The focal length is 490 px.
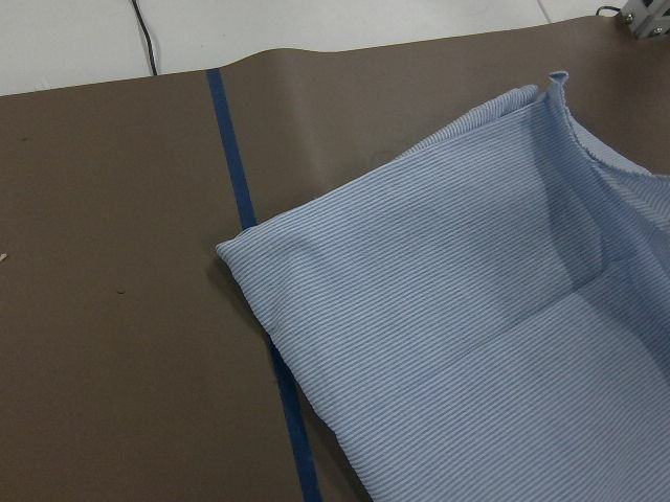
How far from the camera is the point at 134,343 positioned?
292 mm

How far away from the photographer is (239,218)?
330 mm

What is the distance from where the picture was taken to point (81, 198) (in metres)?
0.32

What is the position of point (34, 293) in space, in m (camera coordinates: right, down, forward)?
(-0.183, 0.024, 0.296)

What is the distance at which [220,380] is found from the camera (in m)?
0.29

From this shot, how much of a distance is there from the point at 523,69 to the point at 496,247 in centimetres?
16.9

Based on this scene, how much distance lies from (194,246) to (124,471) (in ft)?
0.45

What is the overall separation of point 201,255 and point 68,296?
8.2 cm

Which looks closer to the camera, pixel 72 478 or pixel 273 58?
pixel 72 478

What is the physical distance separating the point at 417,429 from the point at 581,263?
0.17m

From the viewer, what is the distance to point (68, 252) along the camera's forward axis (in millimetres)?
307

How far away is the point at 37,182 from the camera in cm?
32.1

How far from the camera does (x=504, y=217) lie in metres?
0.35

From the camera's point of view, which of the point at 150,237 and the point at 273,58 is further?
the point at 273,58

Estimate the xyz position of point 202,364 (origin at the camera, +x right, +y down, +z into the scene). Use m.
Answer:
(-0.080, 0.067, 0.293)

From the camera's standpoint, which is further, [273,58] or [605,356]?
[273,58]

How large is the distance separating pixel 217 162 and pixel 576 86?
0.992 feet

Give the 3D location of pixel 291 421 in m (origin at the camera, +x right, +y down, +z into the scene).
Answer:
(-0.026, 0.099, 0.287)

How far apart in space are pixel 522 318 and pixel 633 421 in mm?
92

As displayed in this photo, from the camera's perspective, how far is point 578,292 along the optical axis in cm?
33.6

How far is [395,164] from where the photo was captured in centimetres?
33.1

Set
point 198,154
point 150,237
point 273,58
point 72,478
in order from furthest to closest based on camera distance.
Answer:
point 273,58
point 198,154
point 150,237
point 72,478

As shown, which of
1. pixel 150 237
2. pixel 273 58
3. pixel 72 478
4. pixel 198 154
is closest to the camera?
pixel 72 478
